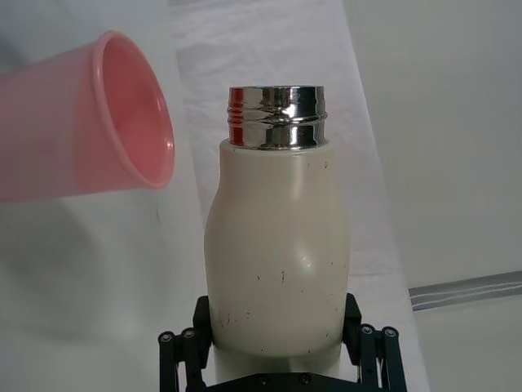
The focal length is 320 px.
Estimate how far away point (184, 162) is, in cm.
47.0
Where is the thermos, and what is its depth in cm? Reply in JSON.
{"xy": [277, 254], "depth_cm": 11.8}
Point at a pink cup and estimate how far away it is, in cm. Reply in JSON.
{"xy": [90, 122], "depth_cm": 11.1}
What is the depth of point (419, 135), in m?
0.778
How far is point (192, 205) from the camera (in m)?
0.471
